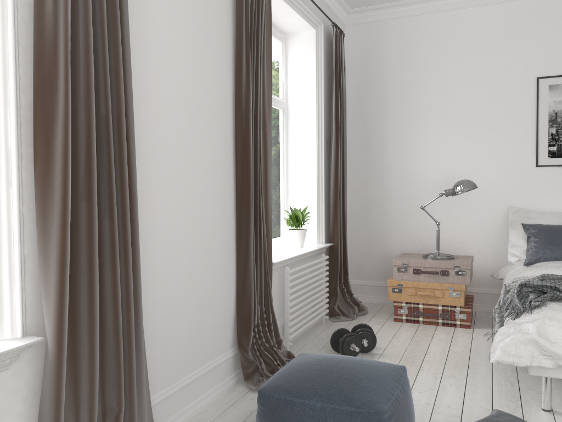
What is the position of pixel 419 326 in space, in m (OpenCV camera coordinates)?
(1.18, 0.99, 4.15)

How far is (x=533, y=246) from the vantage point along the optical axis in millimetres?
3930

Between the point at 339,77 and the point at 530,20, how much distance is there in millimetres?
1796

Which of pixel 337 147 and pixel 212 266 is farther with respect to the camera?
pixel 337 147

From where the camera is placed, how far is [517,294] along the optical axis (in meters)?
2.82

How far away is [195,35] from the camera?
255 cm

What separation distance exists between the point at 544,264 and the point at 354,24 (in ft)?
9.75

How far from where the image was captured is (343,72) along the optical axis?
4642mm

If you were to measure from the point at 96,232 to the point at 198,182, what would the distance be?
3.10ft

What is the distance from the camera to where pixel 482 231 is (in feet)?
15.3

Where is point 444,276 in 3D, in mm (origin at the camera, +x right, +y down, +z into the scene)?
(1389, 556, 4128)

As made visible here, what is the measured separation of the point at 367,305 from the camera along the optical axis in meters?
4.93

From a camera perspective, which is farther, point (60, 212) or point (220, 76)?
point (220, 76)

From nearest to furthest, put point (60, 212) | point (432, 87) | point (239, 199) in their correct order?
point (60, 212), point (239, 199), point (432, 87)

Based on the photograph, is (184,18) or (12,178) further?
(184,18)

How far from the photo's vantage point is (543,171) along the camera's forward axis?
4433mm

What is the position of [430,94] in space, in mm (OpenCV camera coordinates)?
(1474, -1144, 4798)

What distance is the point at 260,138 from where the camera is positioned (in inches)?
122

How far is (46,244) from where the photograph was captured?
5.20 feet

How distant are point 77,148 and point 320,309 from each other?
2.85 meters

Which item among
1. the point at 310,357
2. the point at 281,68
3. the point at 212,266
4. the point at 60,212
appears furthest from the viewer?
the point at 281,68

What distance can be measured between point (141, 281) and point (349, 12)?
3931 millimetres

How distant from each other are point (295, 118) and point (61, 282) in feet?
10.6
